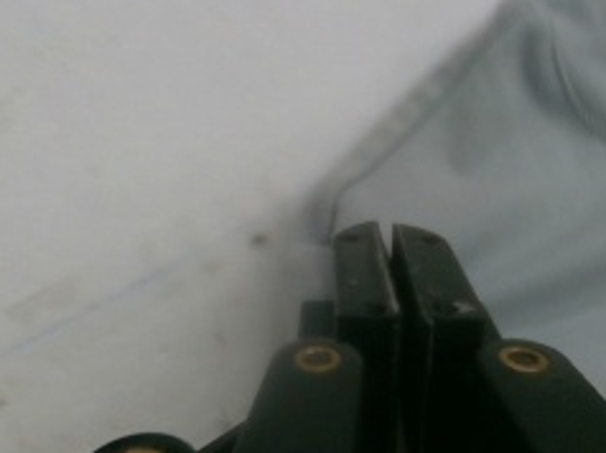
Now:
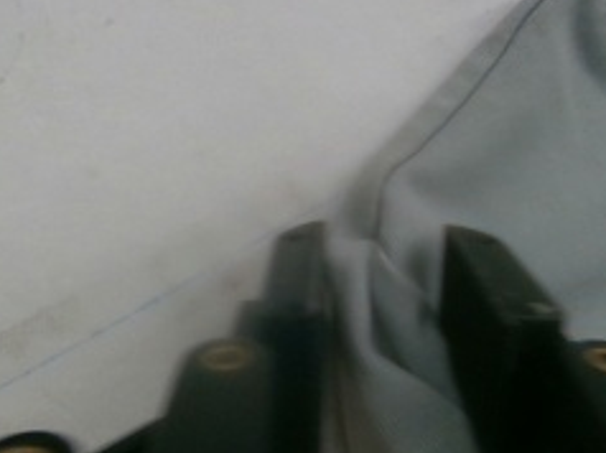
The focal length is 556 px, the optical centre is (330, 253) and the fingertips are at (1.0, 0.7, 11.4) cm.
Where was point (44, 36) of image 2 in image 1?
[57, 52]
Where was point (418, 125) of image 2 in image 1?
[373, 146]
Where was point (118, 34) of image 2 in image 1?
[120, 50]
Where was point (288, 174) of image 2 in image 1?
[264, 174]
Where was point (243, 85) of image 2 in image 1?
[228, 96]
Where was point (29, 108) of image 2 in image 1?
[42, 114]
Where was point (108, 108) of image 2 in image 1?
[109, 115]
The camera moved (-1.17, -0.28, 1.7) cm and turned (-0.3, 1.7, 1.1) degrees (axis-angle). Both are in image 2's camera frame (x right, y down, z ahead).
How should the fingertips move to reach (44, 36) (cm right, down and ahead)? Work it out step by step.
Match in image 1: (57, 52)
Lens distortion: small
Corrected for the turn = (57, 52) rotated by (0.3, -1.7, -1.1) degrees = (32, 51)
Disparity in y = 51 - 36 = 15 px
Pixels from centre = 51 - 253 = -202 px
Depth = (focal length * move down - pixels from centre * move ahead) / disparity = (556 * (-0.28) - (-202) * 1.7) / 15 = (-155.68 - (-343.4)) / 15 = 187.72 / 15 = 12.5 cm
Right of the camera = (x - centre x) * depth / focal length = (44 - 330) * 12.5 / 556 = -6.4 cm
Down from the camera = (y - centre y) * depth / focal length = (36 - 253) * 12.5 / 556 = -4.9 cm
From the fingertips = (right, down, depth) - fingertips = (-6.4, -4.9, 12.5) - (1.0, 0.7, 11.4) = (-7.4, -5.6, 1.1) cm
Would closing now pinch that exact spot? no
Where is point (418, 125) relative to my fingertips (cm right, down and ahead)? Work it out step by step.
Match in image 1: (373, 146)
Lens distortion: small
Corrected for the turn = (373, 146) rotated by (0.3, -1.7, -1.1) degrees = (354, 143)
Disparity in x = 354 - 418 = -64 px
Pixels from centre = 354 - 330 = 24 px
Depth = (focal length * move right - pixels from centre * move ahead) / disparity = (556 * (-1.17) - 24 * 1.7) / (-64) = (-650.52 - 40.8) / (-64) = -691.32 / (-64) = 10.8 cm
Right of the camera = (x - centre x) * depth / focal length = (418 - 330) * 10.8 / 556 = 1.7 cm
Down from the camera = (y - centre y) * depth / focal length = (125 - 253) * 10.8 / 556 = -2.5 cm
From the fingertips = (right, down, depth) - fingertips = (1.7, -2.5, 10.8) - (1.0, 0.7, 11.4) = (0.7, -3.2, -0.6) cm
Would closing now pinch that exact spot? no
